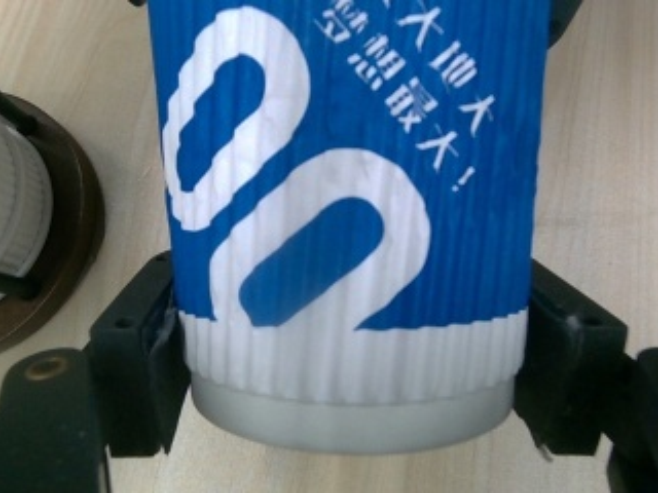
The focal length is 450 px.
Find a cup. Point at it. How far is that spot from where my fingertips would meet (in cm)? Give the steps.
Where the fingertips would meet: pixel (332, 276), depth ≈ 11.4 cm
Cup: pixel (350, 107), depth ≈ 5.1 cm
Forward = object depth - fingertip depth = 5.1 - 11.4 = -6.3 cm
Right of the fingertips ≈ -0.3 cm
Down from the fingertips ≈ -2.3 cm
Total distance = sqrt(forward^2 + right^2 + down^2) = sqrt((-6.3)^2 + (-0.3)^2 + (-2.3)^2) = 6.7 cm
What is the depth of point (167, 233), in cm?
17.2
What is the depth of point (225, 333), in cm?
6.2
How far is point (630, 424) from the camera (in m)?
0.063
